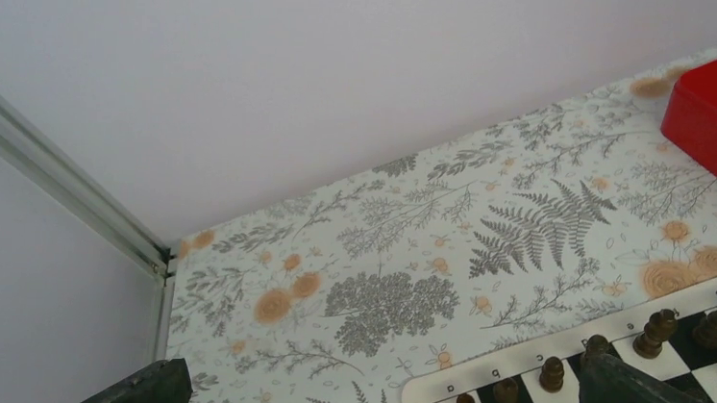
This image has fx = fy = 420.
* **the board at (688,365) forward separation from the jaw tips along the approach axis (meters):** 0.160
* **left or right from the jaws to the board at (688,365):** right
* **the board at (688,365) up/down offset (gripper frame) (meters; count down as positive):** 0.144
